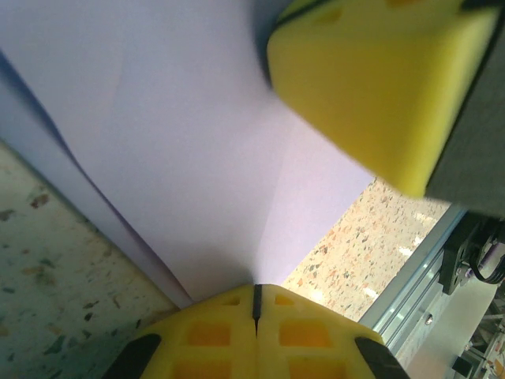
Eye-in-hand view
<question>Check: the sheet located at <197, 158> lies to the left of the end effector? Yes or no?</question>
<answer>Yes</answer>
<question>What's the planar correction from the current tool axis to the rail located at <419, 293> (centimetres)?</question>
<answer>Move 12.5 cm to the right and 10.5 cm down.</answer>
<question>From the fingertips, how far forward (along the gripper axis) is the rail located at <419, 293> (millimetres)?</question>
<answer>About 107 mm.</answer>
